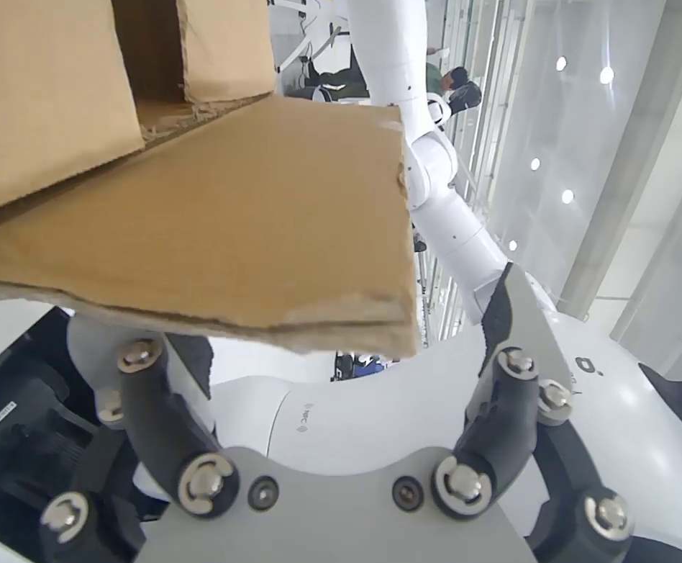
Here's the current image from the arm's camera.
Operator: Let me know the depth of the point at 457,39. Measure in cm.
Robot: 557.8 cm.
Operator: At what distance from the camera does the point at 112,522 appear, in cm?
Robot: 7.1 cm.
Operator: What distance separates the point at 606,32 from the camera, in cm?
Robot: 441.8 cm.
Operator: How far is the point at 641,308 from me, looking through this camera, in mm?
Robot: 5314 mm.
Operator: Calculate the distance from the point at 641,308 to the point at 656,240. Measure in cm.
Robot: 109.7 cm.
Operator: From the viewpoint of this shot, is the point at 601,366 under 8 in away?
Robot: Nope.
